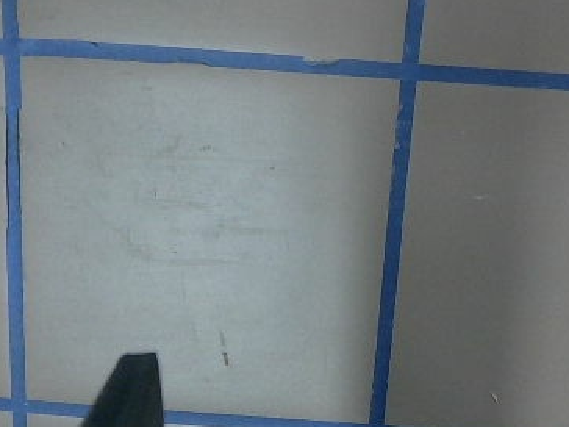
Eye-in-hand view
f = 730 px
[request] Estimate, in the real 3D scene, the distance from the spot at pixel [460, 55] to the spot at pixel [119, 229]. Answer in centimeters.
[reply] 23.6 cm
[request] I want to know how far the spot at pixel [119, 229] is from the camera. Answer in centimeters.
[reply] 46.9 cm
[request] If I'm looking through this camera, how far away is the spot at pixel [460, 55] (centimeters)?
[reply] 42.6 cm
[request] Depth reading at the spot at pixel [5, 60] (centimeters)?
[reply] 44.9 cm
